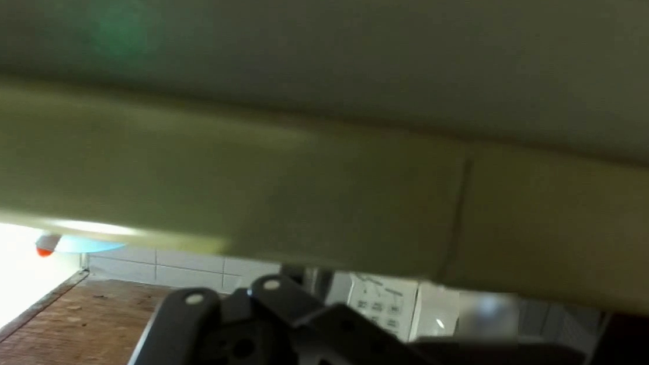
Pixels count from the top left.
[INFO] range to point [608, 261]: 0.07 m
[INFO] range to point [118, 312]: 0.63 m
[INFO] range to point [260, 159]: 0.07 m
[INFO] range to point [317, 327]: 0.09 m
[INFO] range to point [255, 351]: 0.11 m
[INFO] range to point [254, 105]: 0.08 m
